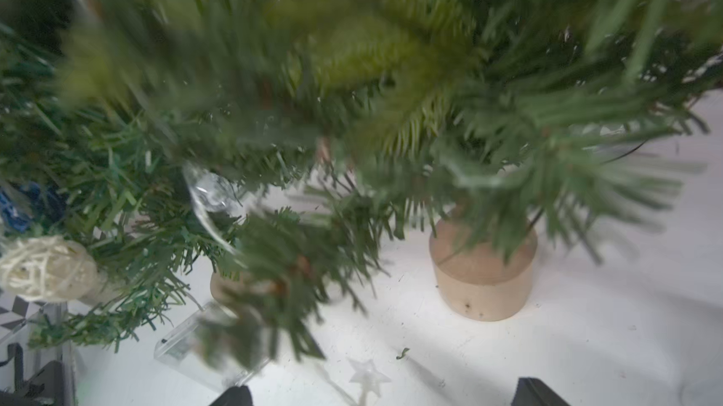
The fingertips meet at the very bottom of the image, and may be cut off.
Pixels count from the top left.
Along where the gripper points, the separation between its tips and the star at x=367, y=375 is 9.2 cm.
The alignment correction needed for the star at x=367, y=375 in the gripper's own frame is 0.6 cm to the right and 10.7 cm down.
